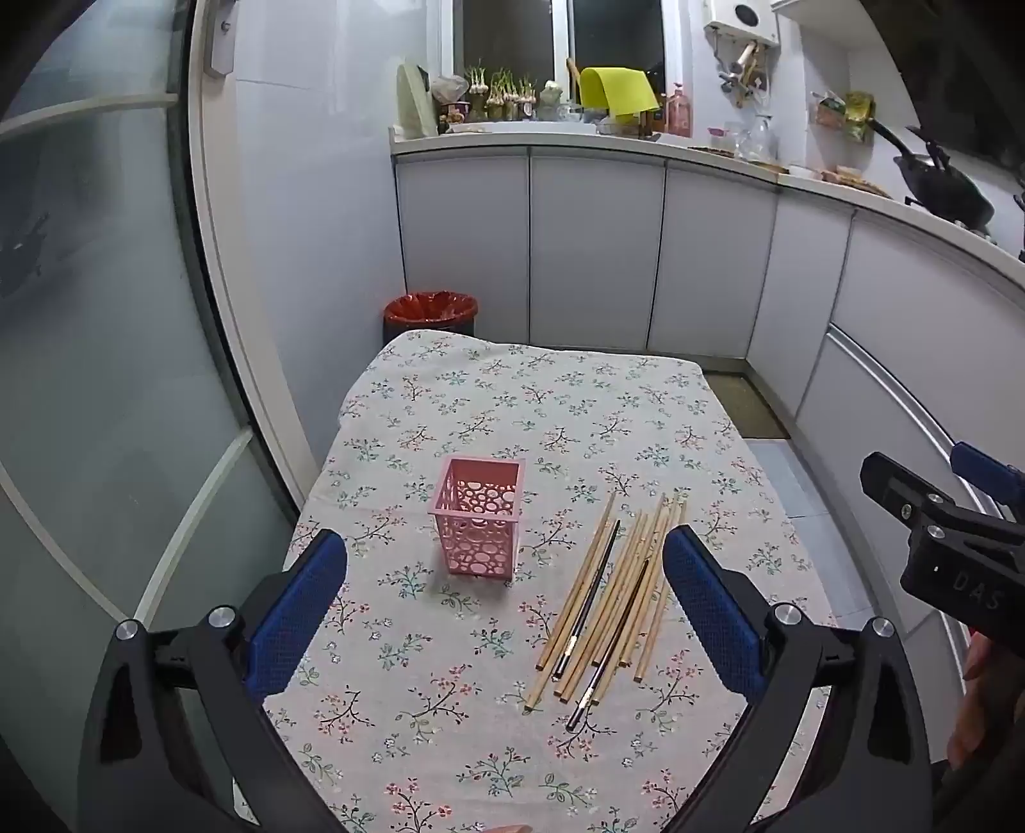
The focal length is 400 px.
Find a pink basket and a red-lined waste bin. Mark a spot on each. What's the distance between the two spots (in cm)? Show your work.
Pink basket: pixel (489, 539), depth ≈ 34.6 cm
Red-lined waste bin: pixel (439, 307), depth ≈ 112.9 cm
Offset in the image plane ≈ 48.4 cm
Depth offset = 112.9 - 34.6 = 78.3 cm
Distance = √(offset in the image plane² + depth offset²) = √(48.4² + 78.3²) = 92.1 cm
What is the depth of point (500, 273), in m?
1.163
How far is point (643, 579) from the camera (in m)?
0.369
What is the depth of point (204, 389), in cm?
30.8
